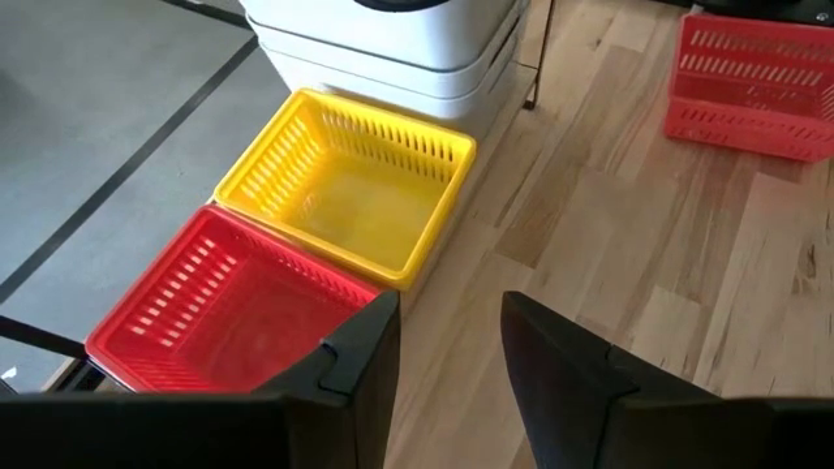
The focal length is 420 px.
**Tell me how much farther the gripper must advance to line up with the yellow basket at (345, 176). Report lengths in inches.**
11.8 inches

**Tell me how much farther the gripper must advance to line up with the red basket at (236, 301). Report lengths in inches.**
8.6 inches

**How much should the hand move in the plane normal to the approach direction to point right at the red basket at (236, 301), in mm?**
left: 167 millimetres / down: 116 millimetres

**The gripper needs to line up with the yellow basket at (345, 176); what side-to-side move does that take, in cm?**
left: 8.2 centimetres

